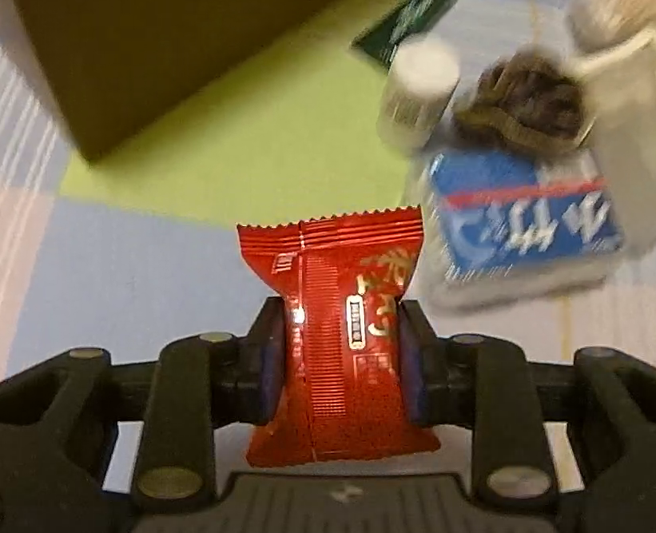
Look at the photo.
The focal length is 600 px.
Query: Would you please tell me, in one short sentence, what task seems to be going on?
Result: A gripper seems to be picking up or moving a small red packet.
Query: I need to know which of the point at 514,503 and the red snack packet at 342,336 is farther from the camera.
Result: When the point at 514,503 and the red snack packet at 342,336 are compared by camera distance, the farther is the red snack packet at 342,336.
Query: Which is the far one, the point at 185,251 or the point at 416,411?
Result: Of the point at 185,251 and the point at 416,411, the one with the larger depth is the point at 185,251.
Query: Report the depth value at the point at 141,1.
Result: Along the camera's viewing axis, the point at 141,1 is 17 cm out.
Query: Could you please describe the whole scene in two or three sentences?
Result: A black two-jawed gripper holds a shiny red packet above a surface covered with a pale blue, pink and white patterned cloth. Behind it are a dark brown box-like object, a flat yellow-green sheet, a small white-capped container and a clear package with a blue and white label. A dark, crinkled object sits near the clear package, and part of a dark green item shows at the top.
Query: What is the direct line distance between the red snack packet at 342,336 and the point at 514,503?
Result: A string stretched from the red snack packet at 342,336 to the point at 514,503 would measure 7 cm.
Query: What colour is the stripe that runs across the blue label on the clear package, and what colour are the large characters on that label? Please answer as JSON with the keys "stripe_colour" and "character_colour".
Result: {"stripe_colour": "red", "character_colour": "white"}
